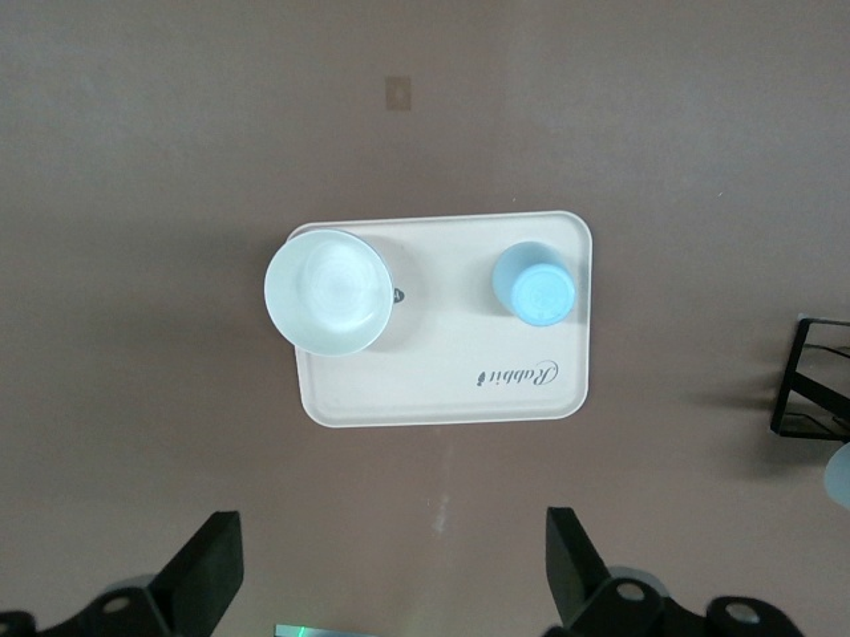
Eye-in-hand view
Would moving right or moving left take the gripper toward the blue cup?
=> right
Which horizontal side of the robot's hand does the white tray at (x=453, y=358) occupy in the photo?
=> right
Does a forward move of 72 centimetres take the gripper's fingertips past the white tray at (x=453, y=358)?
=> Yes.
